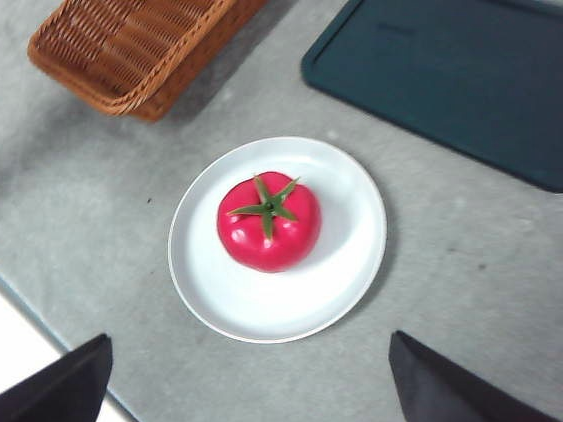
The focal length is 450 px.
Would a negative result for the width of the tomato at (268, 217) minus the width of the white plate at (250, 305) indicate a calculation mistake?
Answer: no
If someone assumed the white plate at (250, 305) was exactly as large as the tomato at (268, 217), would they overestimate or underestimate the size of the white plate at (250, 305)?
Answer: underestimate
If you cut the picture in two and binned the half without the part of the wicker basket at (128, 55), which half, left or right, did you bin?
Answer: right
